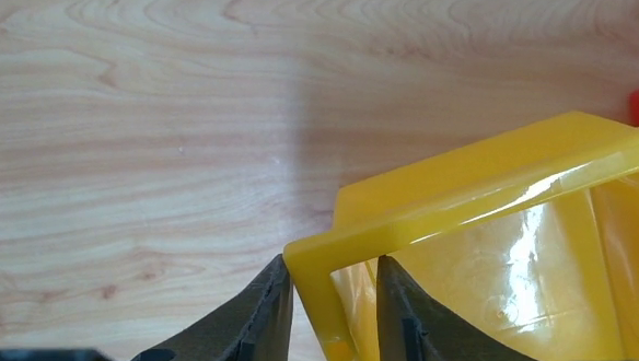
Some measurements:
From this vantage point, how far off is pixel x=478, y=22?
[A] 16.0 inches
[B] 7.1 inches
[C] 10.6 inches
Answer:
B
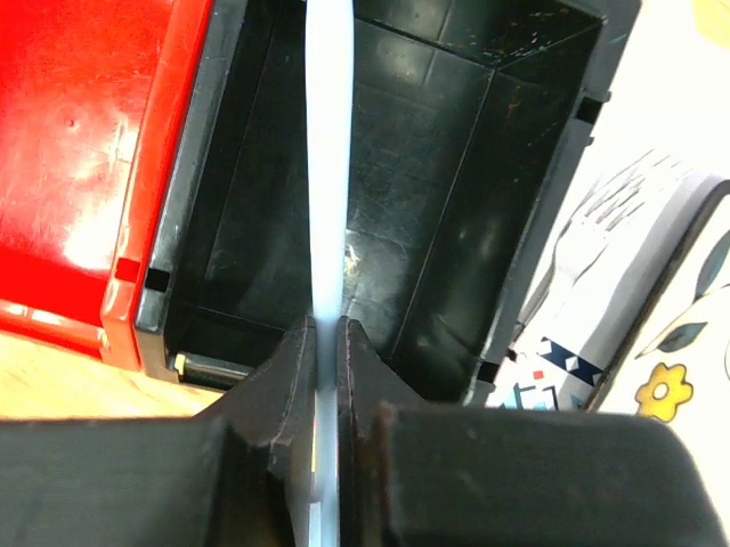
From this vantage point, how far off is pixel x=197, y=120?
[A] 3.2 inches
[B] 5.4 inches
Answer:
B
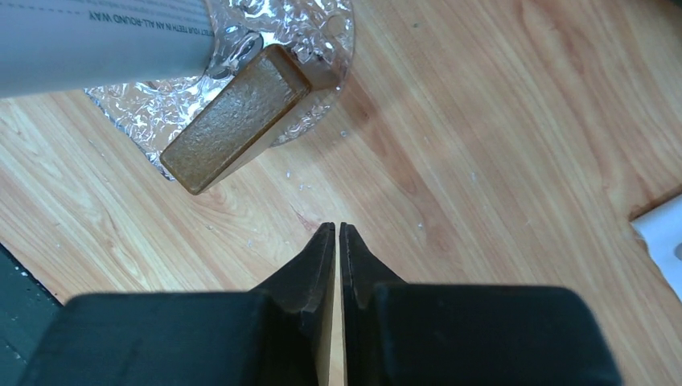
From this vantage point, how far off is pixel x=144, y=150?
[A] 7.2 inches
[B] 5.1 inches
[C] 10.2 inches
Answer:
B
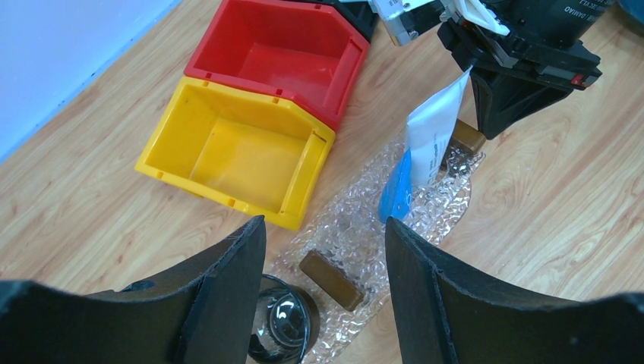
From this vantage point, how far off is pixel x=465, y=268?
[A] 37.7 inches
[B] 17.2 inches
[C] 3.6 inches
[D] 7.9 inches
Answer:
C
